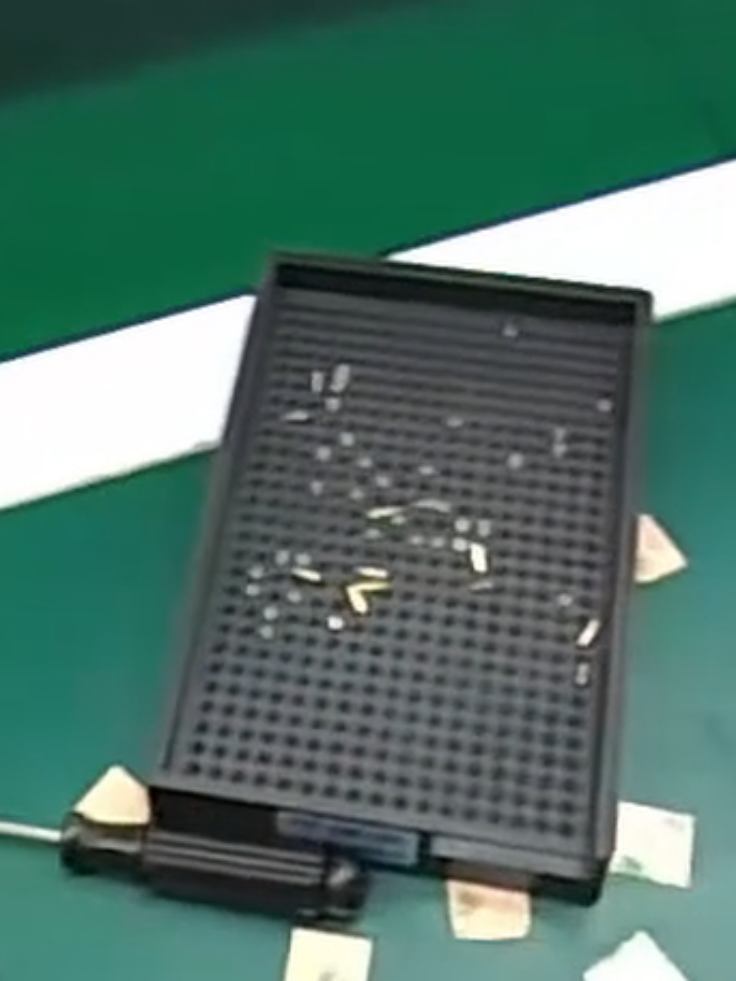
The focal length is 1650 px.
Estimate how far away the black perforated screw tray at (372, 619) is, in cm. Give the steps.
Opposite edges: (485, 272), (376, 867)
Real size ≈ 13.0 cm
Apparent size = sqrt((485 - 376)^2 + (867 - 272)^2) = 605 px
Depth = focal length * real size / apparent size = 1650 * 13.0 / 605 = 35.5 cm
